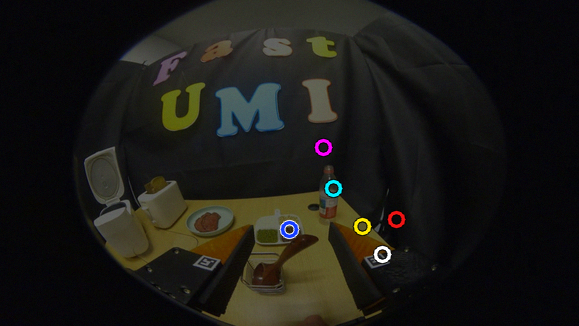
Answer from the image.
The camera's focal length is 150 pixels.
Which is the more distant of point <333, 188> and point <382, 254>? Point <333, 188>.
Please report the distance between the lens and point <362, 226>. 15.3 inches.
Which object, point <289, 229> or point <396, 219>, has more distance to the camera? Point <396, 219>.
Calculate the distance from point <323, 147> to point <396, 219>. 22.9 inches.
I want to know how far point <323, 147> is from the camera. 29.3 inches.
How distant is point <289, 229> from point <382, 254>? 15.5 inches.
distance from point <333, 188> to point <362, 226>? 7.2 inches.
